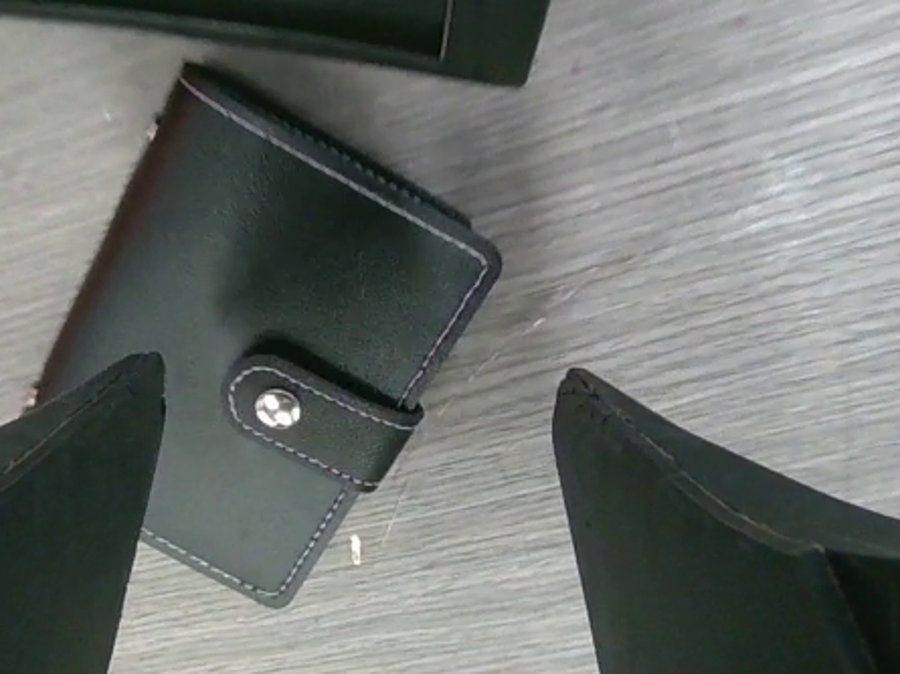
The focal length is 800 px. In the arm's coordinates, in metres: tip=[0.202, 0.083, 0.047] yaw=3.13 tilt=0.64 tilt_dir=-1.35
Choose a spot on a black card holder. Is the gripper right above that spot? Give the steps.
Black card holder: pixel (300, 284)
Spot straight below the gripper: (371, 351)
Error right in the image ≈ -0.015 m
Error up in the image ≈ 0.014 m
Image right, in the arm's axes = (cos(yaw), sin(yaw)) = (cos(3.13), sin(3.13)) = (-1.000, 0.012)
Image up, in the arm's axes = (-sin(yaw), cos(yaw)) = (-0.012, -1.000)
Move = error right × image right + error up × image up = -0.015 × (-1.000, 0.012) + 0.014 × (-0.012, -1.000) = (0.015, -0.014) m
New position = tip + move = (0.202, 0.083) + (0.015, -0.014) = (0.217, 0.069) m
Length of the move = √(0.015² + (-0.014)²) = 0.021 m
Lined up (within 0.02 m)? 0.021 ≥ 0.02, so no
